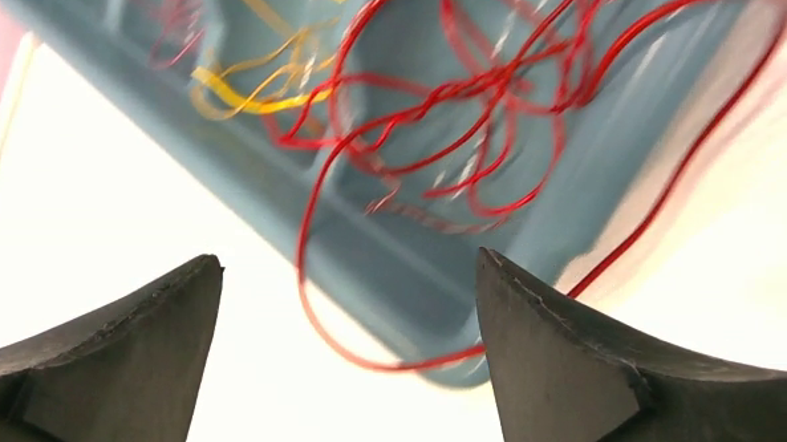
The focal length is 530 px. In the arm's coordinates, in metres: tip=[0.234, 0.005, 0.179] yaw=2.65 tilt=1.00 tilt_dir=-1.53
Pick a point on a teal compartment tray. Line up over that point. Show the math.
Teal compartment tray: at (398, 275)
Going straight down, the gripper lands at: (530, 219)
Offset right in the image ≈ -0.044 m
Offset up in the image ≈ -0.024 m
Image right, in the arm's axes = (cos(yaw), sin(yaw)) = (cos(2.65), sin(2.65)) = (-0.882, 0.472)
Image up, in the arm's axes = (-sin(yaw), cos(yaw)) = (-0.472, -0.882)
Move = offset right × image right + offset up × image up = -0.044 × (-0.882, 0.472) + (-0.024) × (-0.472, -0.882) = (0.050, 0.000) m
New position = tip + move = (0.234, 0.005) + (0.050, 0.000) = (0.284, 0.005) m
Distance to move = √(0.050² + 0.000²) = 0.050 m
Lined up before moving (within 0.02 m)? 0.050 ≥ 0.02, so no
